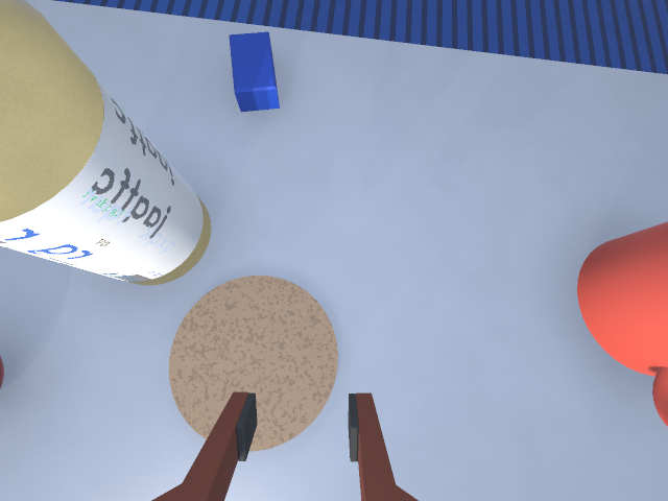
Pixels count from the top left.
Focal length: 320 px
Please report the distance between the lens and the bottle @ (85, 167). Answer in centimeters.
9.6
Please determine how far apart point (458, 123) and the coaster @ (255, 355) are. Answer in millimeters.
208
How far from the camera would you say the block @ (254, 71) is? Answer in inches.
8.2
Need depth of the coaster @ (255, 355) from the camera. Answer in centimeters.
17.9
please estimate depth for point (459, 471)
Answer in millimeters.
172
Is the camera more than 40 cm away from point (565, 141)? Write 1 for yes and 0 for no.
0
